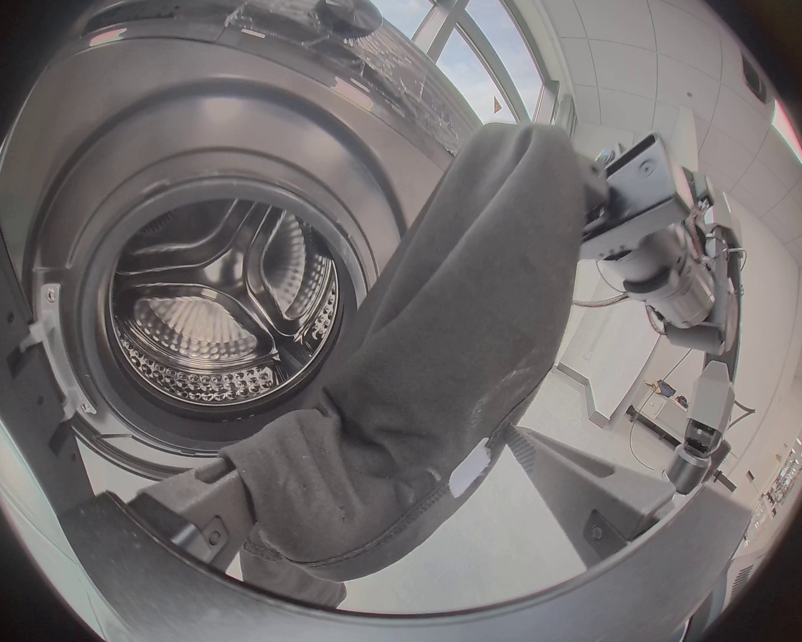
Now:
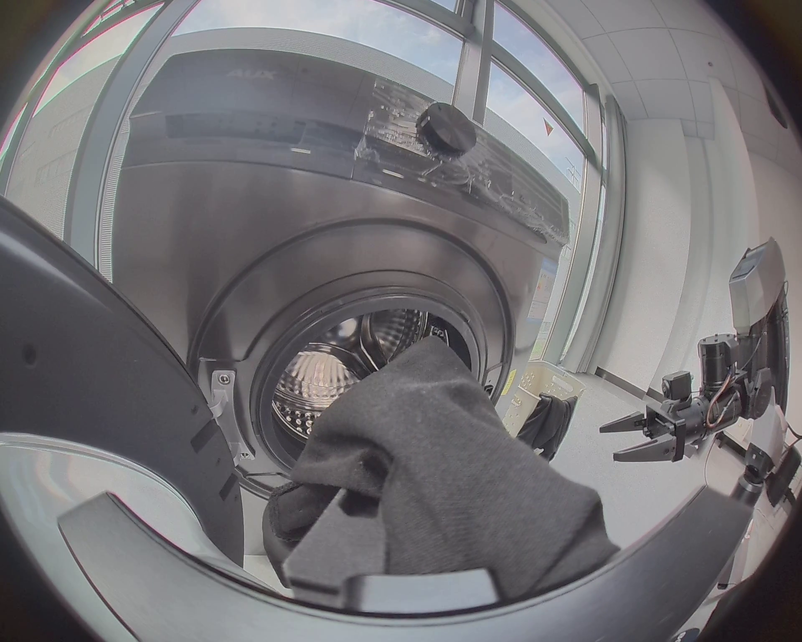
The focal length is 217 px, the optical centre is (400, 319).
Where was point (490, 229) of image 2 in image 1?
[385, 125]
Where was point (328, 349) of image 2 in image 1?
[213, 294]
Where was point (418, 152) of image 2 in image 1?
[303, 22]
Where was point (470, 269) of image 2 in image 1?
[355, 168]
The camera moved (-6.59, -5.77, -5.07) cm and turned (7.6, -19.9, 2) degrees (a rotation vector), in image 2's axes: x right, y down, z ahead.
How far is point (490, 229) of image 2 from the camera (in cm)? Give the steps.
Same point in image 1: (385, 125)
Lens distortion: too large to triangulate
Estimated depth ≈ 23.6 cm
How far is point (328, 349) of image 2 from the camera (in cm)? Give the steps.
Same point in image 1: (213, 294)
Lens distortion: too large to triangulate
Estimated depth ≈ 51.9 cm
